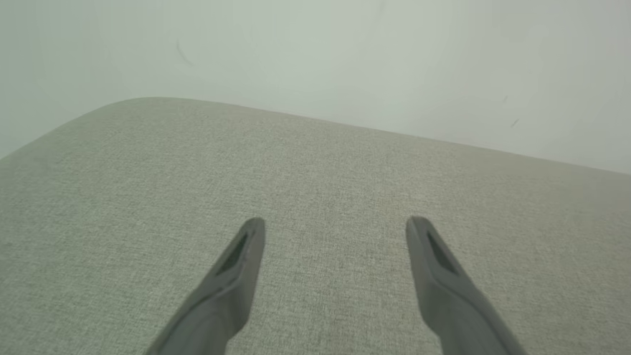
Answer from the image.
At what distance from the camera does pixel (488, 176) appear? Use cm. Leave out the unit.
36.5

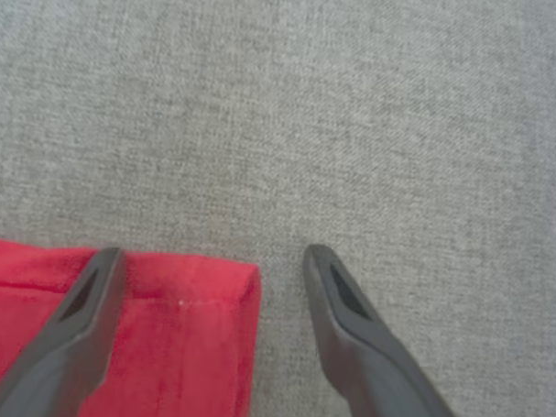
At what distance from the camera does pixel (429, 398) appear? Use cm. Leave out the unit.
6.8

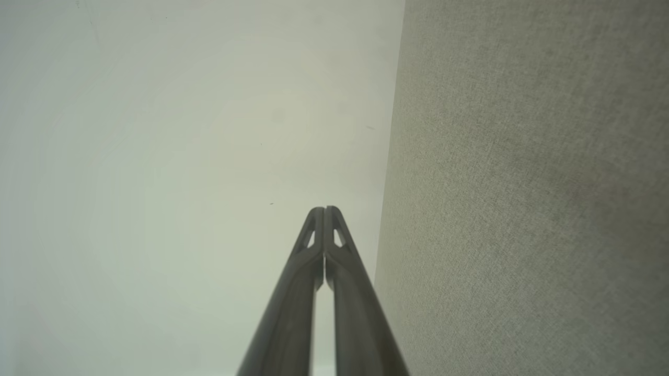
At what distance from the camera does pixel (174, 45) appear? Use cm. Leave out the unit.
36.6

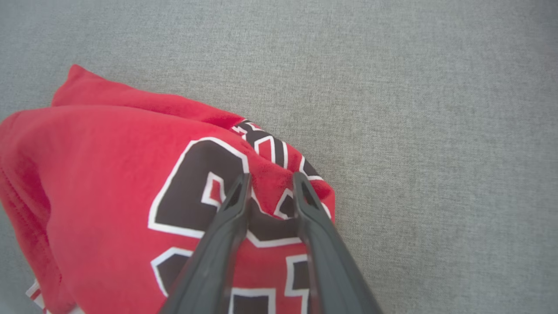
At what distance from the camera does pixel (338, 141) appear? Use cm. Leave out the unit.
13.7

